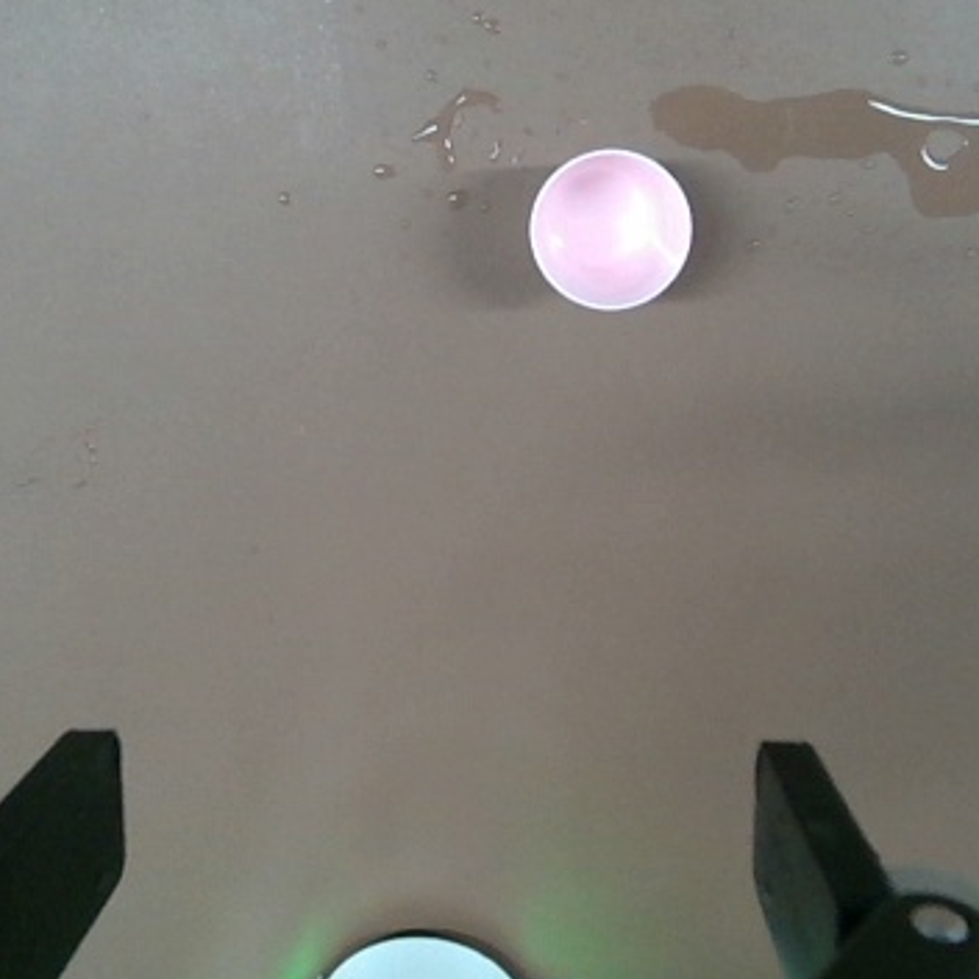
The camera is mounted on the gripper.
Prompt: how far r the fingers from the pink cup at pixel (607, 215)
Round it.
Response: 42 cm

